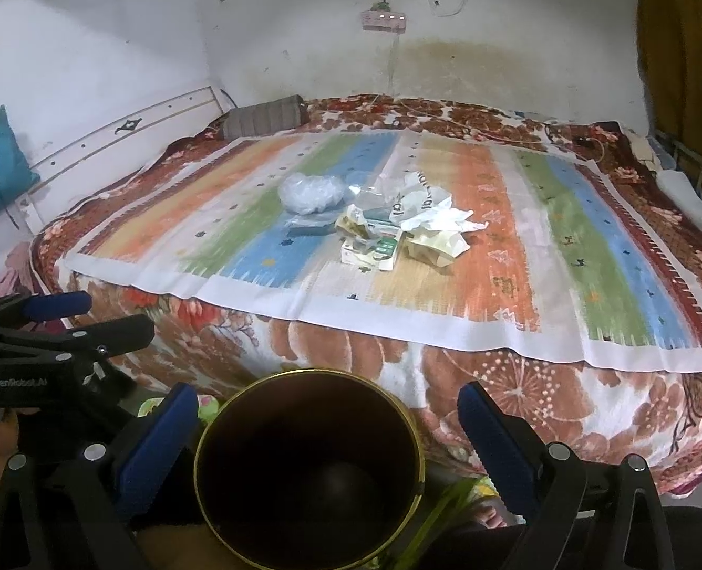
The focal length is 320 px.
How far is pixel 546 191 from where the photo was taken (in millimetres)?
631

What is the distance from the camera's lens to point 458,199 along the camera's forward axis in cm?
59.7

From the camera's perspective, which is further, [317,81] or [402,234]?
[317,81]

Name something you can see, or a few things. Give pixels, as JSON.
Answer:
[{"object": "clear plastic bag wad", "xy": [311, 192]}]

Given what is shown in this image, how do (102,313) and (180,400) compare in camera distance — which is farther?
(102,313)

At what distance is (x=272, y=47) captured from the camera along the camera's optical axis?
1222mm

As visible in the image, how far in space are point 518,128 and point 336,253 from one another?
989 millimetres

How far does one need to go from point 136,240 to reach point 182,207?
0.492ft

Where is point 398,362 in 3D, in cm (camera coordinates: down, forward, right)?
(8.5, 34.9, 5.3)

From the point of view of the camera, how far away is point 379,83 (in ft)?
3.998

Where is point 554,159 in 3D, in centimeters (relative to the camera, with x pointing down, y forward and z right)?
(-41.2, 84.3, 66.9)

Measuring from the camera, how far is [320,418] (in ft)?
1.405

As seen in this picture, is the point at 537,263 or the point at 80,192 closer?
the point at 537,263

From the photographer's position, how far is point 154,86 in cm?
107.8

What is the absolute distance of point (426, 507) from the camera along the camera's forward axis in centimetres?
58.6

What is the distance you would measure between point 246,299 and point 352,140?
29.82 inches

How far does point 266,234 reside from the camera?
0.531 m

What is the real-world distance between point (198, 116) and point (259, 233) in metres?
1.244
